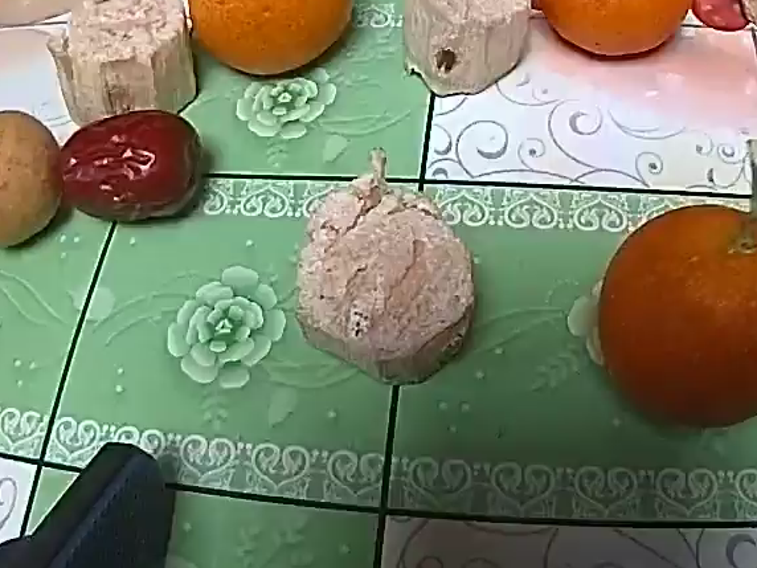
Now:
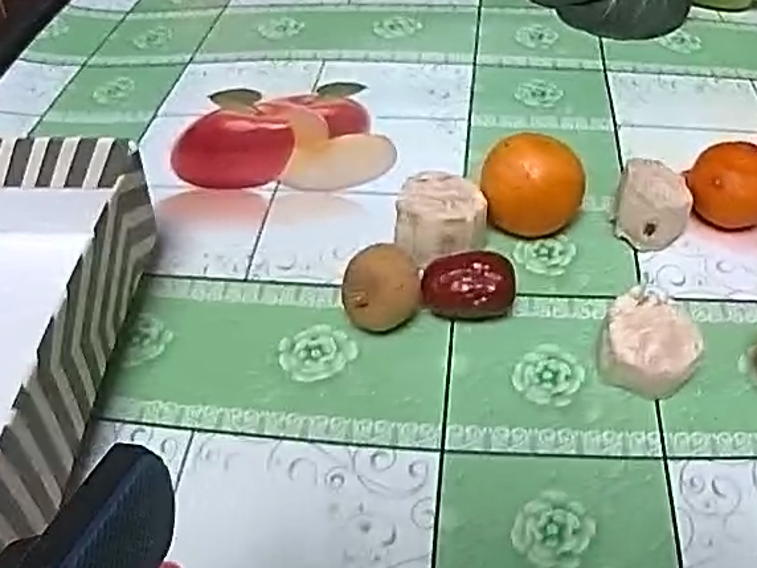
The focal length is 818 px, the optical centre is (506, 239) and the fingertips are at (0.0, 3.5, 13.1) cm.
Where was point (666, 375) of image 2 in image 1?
[390, 353]
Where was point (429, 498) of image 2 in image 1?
[4, 546]
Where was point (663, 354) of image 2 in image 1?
[391, 311]
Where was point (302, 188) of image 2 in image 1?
[6, 24]
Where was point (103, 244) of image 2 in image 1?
out of view
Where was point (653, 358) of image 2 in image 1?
[368, 319]
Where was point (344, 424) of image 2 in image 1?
out of view
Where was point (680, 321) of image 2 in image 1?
[438, 241]
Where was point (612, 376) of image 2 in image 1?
[317, 338]
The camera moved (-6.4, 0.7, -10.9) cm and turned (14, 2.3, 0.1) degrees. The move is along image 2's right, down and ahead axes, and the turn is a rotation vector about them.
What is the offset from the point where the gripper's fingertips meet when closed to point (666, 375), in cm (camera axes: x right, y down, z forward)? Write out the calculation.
Match in image 1: (390, 353)
Lens distortion: small
Without the rotation = (390, 353) rotated by (-14, -2.3, -0.1) degrees = (347, 570)
Shift in x = 347 - 666 = -319 px
Pixels from centre = 347 - 506 = -159 px
Depth = (focal length · move right - pixels from centre · move ahead) / shift = (818 · (-6.4) - (-159) · (-10.9)) / (-319) = (-5235.2 - 1733.1) / (-319) = -6968.3 / (-319) = 21.8 cm
Right of the camera ≈ 4.4 cm
Down from the camera ≈ 3.7 cm
Offset = (right, down, depth) - fingertips = (4.4, 3.7, 21.8) - (0.0, 3.5, 13.1) = (4.4, 0.2, 8.7) cm
Between the fingers? no
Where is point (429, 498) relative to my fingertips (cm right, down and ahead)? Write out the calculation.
Match in image 1: (4, 546)
Lens distortion: too large to triangulate
Estimated depth ≈ 19.6 cm
Right of the camera ≈ -1.9 cm
Down from the camera ≈ 6.5 cm
Offset = (right, down, depth) - fingertips = (-1.9, 6.5, 19.6) - (0.0, 3.5, 13.1) = (-1.9, 3.0, 6.5) cm
Between the fingers? no
